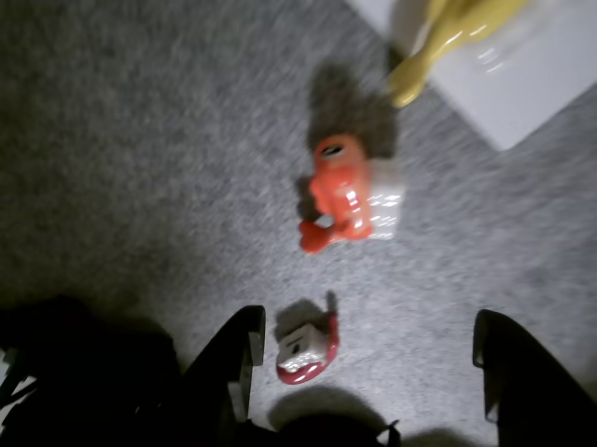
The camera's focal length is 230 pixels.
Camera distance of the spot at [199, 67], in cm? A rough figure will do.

14

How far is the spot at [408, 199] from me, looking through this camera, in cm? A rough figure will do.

17

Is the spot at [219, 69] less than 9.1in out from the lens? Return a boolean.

True

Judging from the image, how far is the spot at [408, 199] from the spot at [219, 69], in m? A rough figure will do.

0.15

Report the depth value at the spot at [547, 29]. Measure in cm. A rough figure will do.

12

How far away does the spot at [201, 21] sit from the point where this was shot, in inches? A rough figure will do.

5

